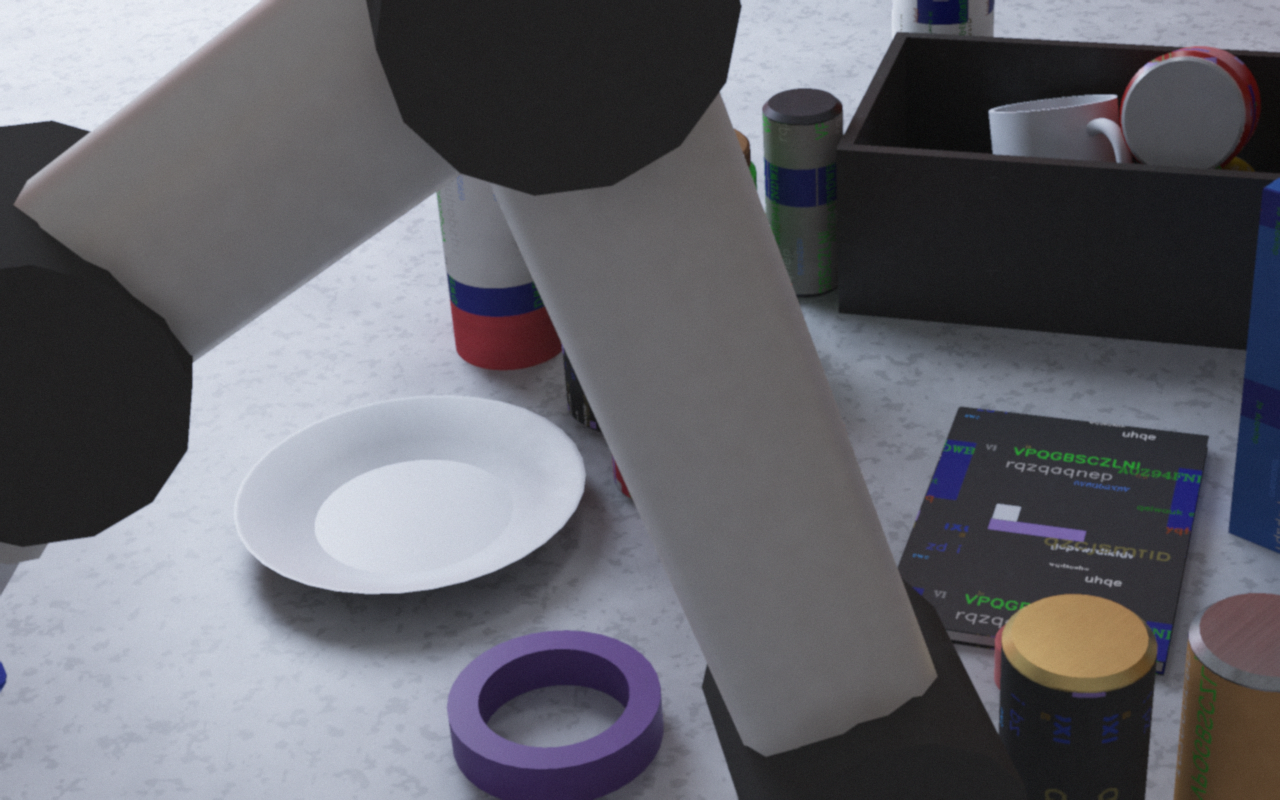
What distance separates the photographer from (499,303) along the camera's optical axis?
1.35 m

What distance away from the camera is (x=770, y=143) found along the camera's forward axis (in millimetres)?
1379

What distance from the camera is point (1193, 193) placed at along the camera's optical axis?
4.237 ft

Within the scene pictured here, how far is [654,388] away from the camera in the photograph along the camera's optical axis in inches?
26.66

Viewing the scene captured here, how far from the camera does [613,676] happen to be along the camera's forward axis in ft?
3.53

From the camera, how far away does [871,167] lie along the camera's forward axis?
134.6 cm

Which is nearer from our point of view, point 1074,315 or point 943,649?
point 943,649

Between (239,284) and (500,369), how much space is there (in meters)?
0.72

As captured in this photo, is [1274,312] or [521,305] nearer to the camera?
[1274,312]

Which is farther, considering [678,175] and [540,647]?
[540,647]

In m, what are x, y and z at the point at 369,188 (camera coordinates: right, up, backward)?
(-0.082, 0.064, -0.638)

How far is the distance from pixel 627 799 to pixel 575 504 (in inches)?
8.81

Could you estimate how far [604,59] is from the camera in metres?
0.59

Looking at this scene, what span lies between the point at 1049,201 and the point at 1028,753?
500 millimetres

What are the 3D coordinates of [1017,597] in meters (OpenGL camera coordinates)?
(0.200, -0.105, -1.119)

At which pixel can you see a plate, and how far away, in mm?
(409, 494), 1249 mm

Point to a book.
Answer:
(1054,520)

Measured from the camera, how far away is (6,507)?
68.0cm

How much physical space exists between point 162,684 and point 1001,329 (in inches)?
23.15
